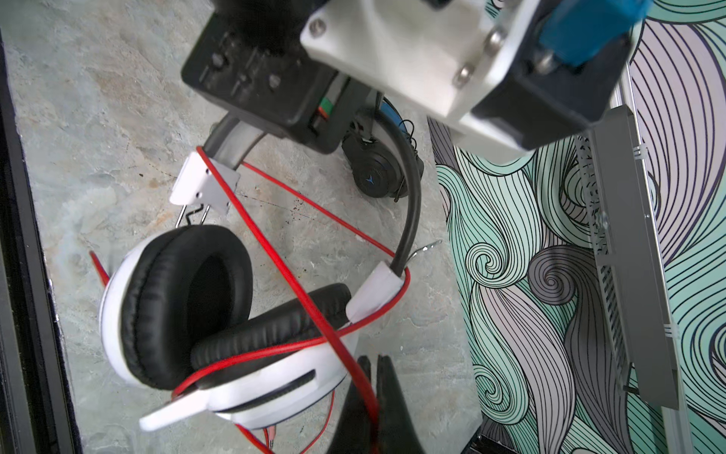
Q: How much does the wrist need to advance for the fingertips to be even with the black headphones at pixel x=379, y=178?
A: 15.5 inches
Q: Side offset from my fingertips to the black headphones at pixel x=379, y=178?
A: right 0.7 inches
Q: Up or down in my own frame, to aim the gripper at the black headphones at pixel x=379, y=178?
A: down
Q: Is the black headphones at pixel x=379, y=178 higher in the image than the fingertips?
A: yes
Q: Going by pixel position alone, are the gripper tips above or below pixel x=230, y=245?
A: below
